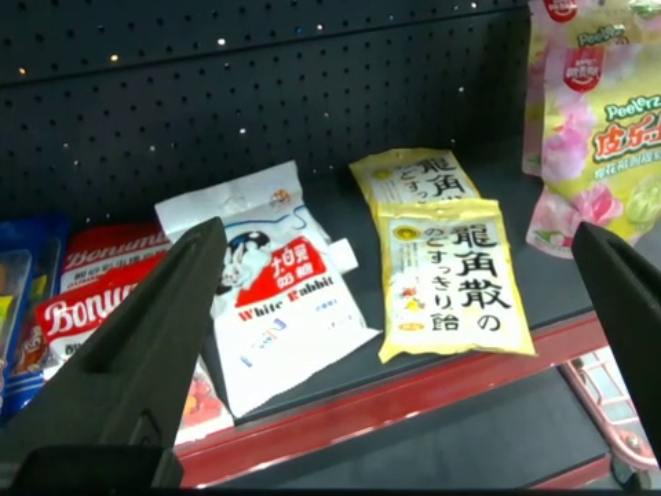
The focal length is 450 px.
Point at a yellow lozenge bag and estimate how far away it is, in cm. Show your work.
Position in the image: (453, 302)
Edge pixels: (383, 282), (512, 275)
Apparent size = sqrt((512 - 383)**2 + (282 - 275)**2) = 129 px
True size ~ 12.1 cm
Depth = focal length * true size / apparent size = 450 * 12.1 / 129 = 42.2 cm
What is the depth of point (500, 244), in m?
0.451
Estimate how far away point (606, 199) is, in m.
0.427
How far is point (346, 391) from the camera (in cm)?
37.0
